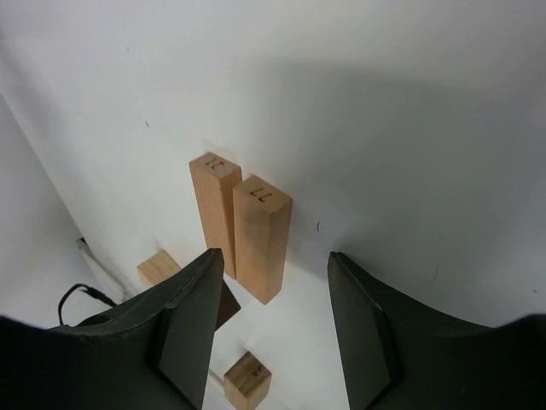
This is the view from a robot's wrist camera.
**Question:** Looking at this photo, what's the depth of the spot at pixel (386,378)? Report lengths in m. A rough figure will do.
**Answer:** 0.07 m from the camera.

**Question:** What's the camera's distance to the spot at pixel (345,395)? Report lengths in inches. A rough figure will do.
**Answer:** Somewhere near 8 in.

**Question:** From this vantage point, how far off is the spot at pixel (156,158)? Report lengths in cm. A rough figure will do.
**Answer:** About 23 cm.

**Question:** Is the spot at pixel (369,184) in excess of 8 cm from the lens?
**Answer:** Yes.

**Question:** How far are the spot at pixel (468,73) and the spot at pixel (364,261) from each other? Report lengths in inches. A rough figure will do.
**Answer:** It comes to 3 in.

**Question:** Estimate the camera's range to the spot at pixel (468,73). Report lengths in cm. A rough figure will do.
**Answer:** Estimated at 8 cm.

